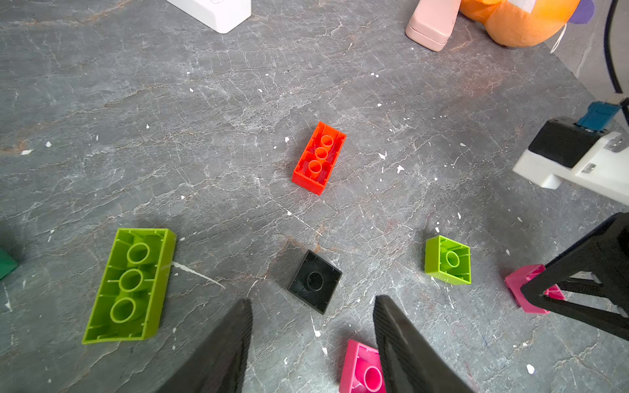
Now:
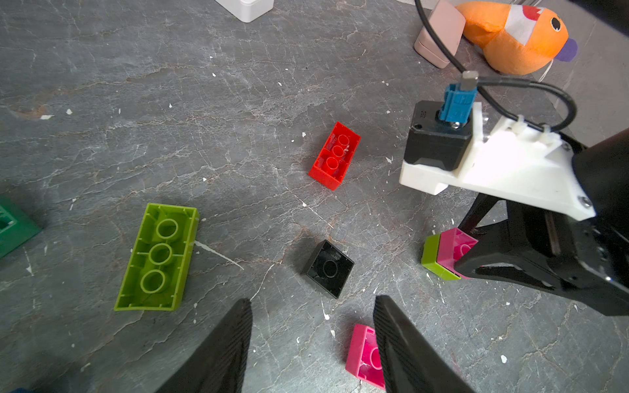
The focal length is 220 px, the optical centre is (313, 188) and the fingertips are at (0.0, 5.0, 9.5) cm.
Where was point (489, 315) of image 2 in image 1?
[510, 319]
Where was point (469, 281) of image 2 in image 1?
[483, 281]
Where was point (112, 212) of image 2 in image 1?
[90, 240]
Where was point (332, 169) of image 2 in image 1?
[315, 173]
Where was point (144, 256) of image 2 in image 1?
[115, 284]
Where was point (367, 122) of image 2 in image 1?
[356, 118]
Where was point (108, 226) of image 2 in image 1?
[86, 254]
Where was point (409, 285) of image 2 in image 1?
[411, 291]
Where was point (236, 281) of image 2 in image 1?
[217, 302]
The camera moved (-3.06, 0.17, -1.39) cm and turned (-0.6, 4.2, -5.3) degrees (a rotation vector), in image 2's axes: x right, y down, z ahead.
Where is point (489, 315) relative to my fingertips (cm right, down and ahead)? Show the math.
Same point in image 1: (510, 319)
Lens distortion: small
Without the rotation = (510, 319) rotated by (0.6, -4.2, 5.3) degrees = (470, 324)
Disparity in x = 470 − 489 = -19 px
Pixels from centre = 470 − 313 = 157 px
Depth = (focal length × move right − pixels from centre × move ahead) ÷ disparity = (220 × (-3.06) − 157 × (-1.39)) ÷ (-19) = (-673.2 − (-218.23)) ÷ (-19) = -454.97 ÷ (-19) = 23.9 cm
Right of the camera ≈ 19.2 cm
Down from the camera ≈ 13.0 cm
From the fingertips = (right, down, depth) − fingertips = (19.2, 13.0, 23.9) − (0.0, 5.0, 9.5) = (19.2, 8.0, 14.4) cm
Between the fingers? no
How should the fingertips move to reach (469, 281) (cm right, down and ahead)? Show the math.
Same point in image 1: (483, 281)
Lens distortion: small
Without the rotation = (483, 281) rotated by (0.6, -4.2, 5.3) degrees = (449, 287)
Disparity in x = 449 − 469 = -20 px
Pixels from centre = 449 − 313 = 136 px
Depth = (focal length × move right − pixels from centre × move ahead) ÷ disparity = (220 × (-3.06) − 136 × (-1.39)) ÷ (-20) = (-673.2 − (-189.04)) ÷ (-20) = -484.16 ÷ (-20) = 24.2 cm
Right of the camera ≈ 17.1 cm
Down from the camera ≈ 9.6 cm
From the fingertips = (right, down, depth) − fingertips = (17.1, 9.6, 24.2) − (0.0, 5.0, 9.5) = (17.1, 4.6, 14.7) cm
Between the fingers? no
